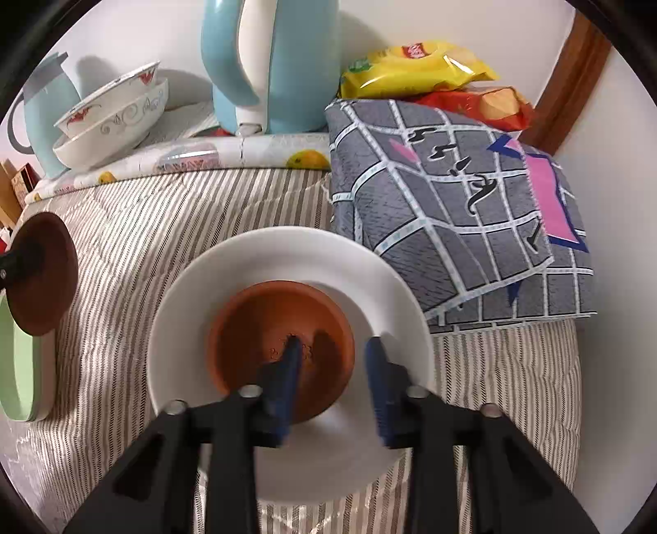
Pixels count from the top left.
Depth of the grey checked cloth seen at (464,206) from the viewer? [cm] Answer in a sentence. The distance from the camera to the grey checked cloth seen at (464,206) is 16.4 cm.
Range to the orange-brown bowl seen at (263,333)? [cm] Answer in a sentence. The orange-brown bowl seen at (263,333) appears at a camera distance of 12.2 cm.
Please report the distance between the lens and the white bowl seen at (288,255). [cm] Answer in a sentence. In this image, the depth of the white bowl seen at (288,255) is roughly 12.4 cm.
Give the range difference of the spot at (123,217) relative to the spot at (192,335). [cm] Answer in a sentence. The front-to-back separation from the spot at (192,335) back to the spot at (123,217) is 7.8 cm.
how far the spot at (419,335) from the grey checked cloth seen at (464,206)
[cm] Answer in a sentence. The real-world distance between the spot at (419,335) and the grey checked cloth seen at (464,206) is approximately 11.6 cm.
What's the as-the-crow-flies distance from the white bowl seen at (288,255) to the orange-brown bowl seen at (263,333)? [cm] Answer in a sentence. The segment joining the white bowl seen at (288,255) and the orange-brown bowl seen at (263,333) has a length of 4.1 cm.
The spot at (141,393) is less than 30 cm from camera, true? Yep
